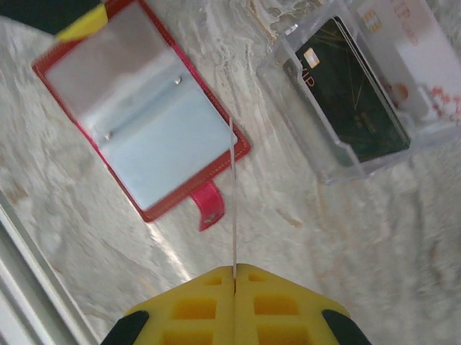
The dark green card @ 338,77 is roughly 3.8cm across.
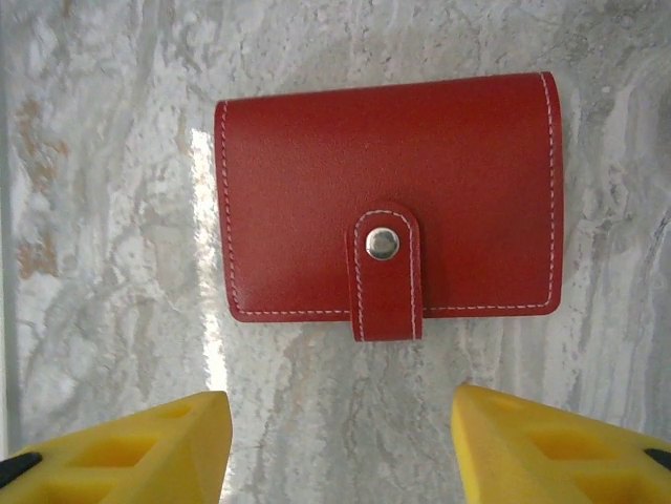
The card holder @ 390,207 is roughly 10.4cm across.
